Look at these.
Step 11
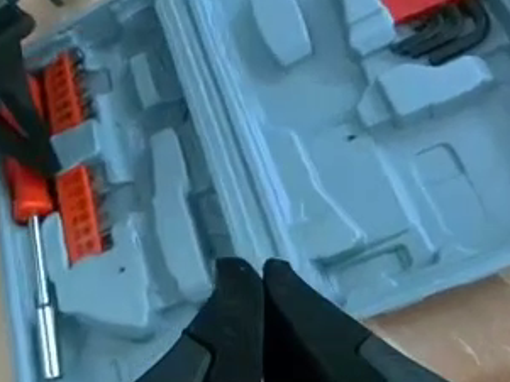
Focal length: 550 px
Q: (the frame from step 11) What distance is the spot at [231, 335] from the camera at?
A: 7.3 centimetres.
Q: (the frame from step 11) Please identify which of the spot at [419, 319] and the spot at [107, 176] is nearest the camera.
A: Pretty sure it's the spot at [419, 319].
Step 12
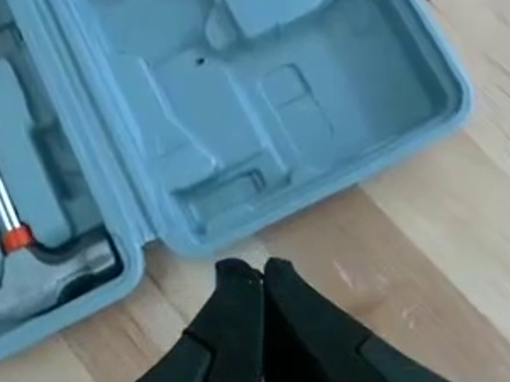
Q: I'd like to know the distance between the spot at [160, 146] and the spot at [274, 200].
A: Roughly 5.0 centimetres.
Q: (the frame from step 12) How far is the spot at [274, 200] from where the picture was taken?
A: 21.1 centimetres, roughly.
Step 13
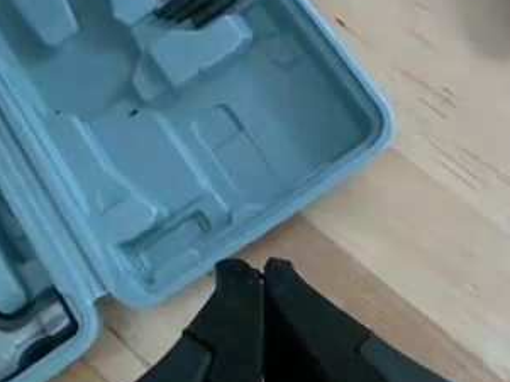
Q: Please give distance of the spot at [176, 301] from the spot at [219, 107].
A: Around 8.1 centimetres.
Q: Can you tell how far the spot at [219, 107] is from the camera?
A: Around 22.5 centimetres.
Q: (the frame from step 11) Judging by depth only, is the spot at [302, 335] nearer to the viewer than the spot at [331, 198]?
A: yes
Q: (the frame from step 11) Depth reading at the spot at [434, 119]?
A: It's roughly 22.8 centimetres from the lens.
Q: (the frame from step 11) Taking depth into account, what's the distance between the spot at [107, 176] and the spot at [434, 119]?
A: roughly 14.8 centimetres
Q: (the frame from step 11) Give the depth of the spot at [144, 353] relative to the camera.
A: Roughly 22.6 centimetres.
